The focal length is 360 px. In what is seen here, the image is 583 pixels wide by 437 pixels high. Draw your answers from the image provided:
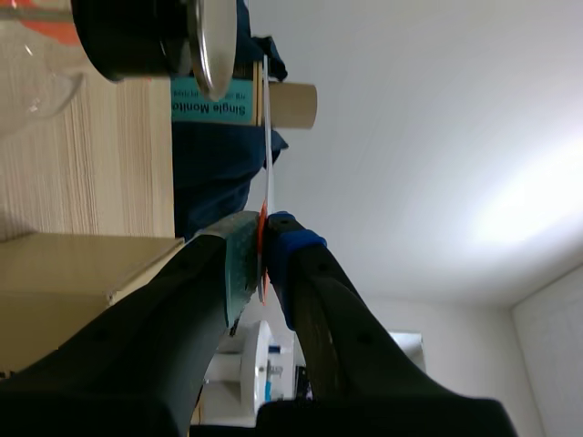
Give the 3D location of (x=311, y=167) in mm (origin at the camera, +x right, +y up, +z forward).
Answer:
(57, 185, 1363)

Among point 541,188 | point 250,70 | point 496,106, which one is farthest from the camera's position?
point 541,188

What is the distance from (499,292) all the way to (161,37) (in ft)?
8.18

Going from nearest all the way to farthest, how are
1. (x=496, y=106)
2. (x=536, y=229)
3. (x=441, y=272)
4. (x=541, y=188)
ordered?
(x=496, y=106), (x=541, y=188), (x=536, y=229), (x=441, y=272)

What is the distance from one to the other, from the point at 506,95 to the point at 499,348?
6.061 feet

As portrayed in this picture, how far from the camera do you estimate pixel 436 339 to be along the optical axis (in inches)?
91.65

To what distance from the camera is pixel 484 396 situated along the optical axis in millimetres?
2159

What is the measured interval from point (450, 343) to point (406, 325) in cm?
29.3

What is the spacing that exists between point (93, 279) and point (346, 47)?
37.74 inches

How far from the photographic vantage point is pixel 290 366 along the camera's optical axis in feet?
7.62

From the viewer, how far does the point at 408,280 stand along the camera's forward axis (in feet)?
7.00

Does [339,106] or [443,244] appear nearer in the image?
[339,106]

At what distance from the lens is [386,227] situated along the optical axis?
5.453 ft

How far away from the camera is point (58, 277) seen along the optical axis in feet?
0.55

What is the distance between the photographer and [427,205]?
1505 mm

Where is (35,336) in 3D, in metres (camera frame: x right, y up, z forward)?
(-0.115, -0.053, 0.155)

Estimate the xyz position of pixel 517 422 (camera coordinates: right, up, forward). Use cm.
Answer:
(130.8, -122.4, 208.1)

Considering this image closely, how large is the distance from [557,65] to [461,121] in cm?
27.7

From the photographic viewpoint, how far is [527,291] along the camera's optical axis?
212.8cm

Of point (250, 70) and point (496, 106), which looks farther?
point (496, 106)

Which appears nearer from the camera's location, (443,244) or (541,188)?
(541,188)

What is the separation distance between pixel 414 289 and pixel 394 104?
1.44 metres

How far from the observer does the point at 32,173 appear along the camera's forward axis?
23.6 cm
